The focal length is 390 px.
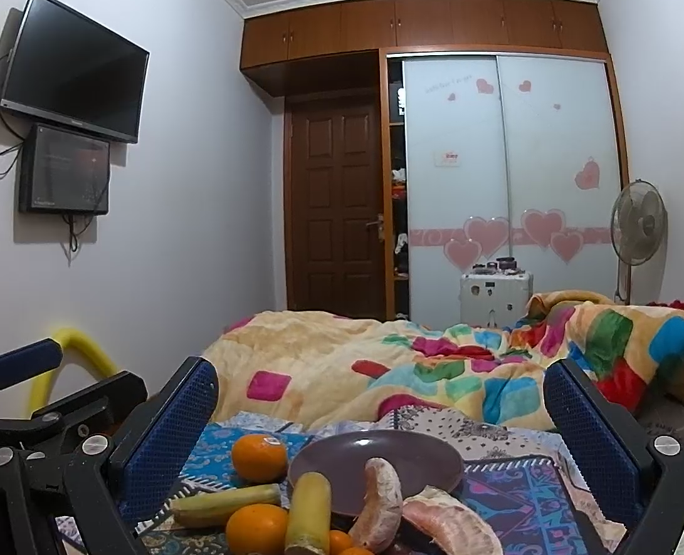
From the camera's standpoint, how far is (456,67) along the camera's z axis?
2.113m

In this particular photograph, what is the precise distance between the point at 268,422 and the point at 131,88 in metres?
1.468

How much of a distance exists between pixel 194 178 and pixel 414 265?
139.4cm

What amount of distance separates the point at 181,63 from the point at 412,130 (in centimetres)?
144.2

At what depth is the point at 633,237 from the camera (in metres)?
1.475

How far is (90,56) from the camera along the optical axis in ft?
3.497

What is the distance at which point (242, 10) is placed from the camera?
7.491 ft

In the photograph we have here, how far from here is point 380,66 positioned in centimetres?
218.0

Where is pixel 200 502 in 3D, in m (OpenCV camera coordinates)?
(-0.140, 0.217, 0.311)

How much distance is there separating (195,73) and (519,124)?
77.29 inches

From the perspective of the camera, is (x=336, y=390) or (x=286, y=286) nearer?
(x=336, y=390)

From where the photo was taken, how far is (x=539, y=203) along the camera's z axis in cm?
206.1

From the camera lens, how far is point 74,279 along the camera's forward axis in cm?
122.6

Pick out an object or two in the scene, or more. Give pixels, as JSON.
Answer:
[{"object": "empty purple plate", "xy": [386, 451]}]

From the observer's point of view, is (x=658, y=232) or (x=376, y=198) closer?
(x=658, y=232)

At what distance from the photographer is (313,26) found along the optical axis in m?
2.254

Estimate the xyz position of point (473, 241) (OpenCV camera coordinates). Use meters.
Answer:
(0.773, -0.210, 2.199)

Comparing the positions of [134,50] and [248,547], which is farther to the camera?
[134,50]
